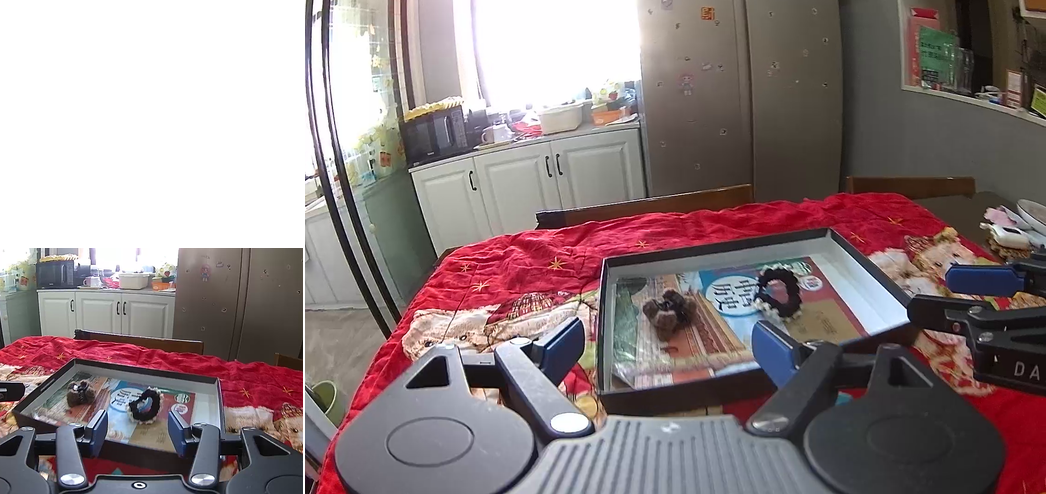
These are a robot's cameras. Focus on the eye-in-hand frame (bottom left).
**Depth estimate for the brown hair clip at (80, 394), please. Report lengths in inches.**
about 15.1 in

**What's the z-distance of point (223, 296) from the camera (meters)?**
about 1.268 m

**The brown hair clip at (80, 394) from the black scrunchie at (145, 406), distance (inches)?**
about 4.6 in

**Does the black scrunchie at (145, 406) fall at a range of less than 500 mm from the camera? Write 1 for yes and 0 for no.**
1

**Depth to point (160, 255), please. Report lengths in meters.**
about 1.968 m

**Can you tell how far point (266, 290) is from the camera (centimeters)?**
about 118.7 cm

